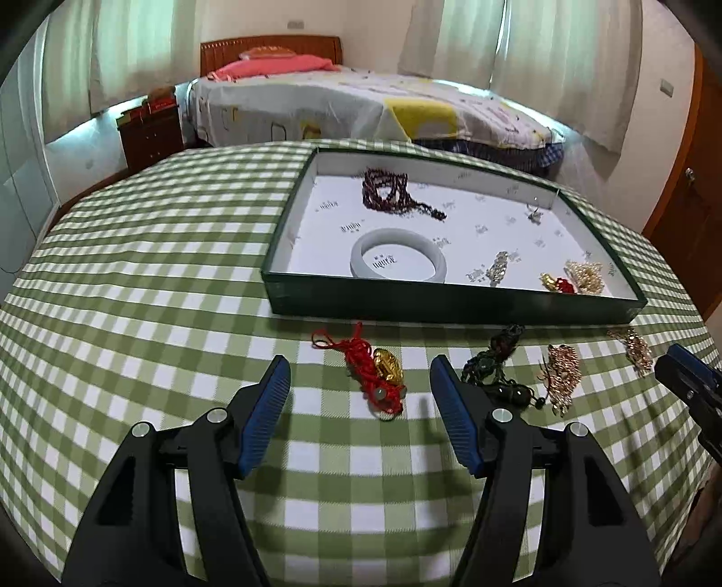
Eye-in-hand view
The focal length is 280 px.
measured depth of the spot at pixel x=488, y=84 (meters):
1.301
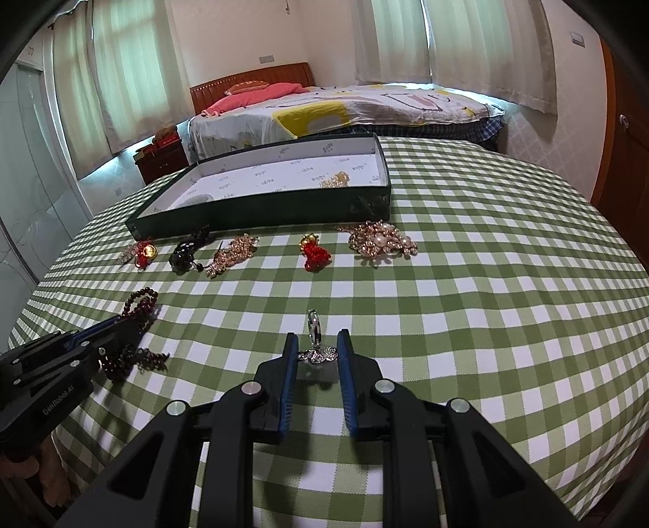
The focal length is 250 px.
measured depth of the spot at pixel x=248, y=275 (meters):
0.191
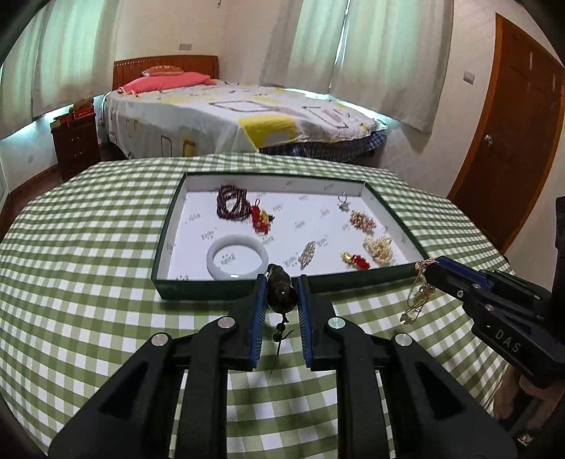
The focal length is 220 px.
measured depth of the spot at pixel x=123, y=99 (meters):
1.016
